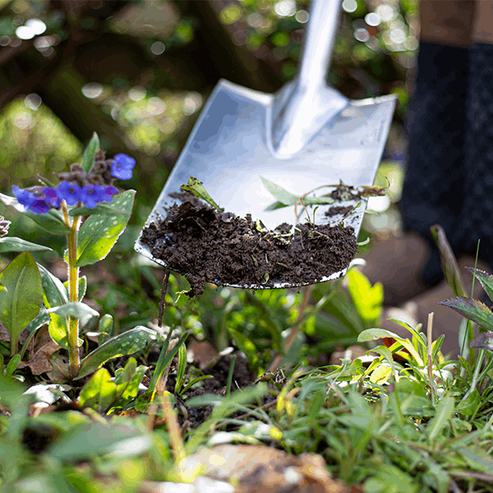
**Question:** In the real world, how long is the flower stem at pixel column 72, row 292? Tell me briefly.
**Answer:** Around 12.1 cm long.

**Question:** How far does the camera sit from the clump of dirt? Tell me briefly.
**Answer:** Maybe 56.1 cm.

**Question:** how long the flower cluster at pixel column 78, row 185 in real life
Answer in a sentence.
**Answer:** That's around 7.7 cm.

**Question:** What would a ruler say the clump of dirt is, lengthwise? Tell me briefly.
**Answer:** 16.0 cm end to end.

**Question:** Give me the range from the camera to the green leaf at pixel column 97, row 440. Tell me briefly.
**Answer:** Maybe 39.6 cm.

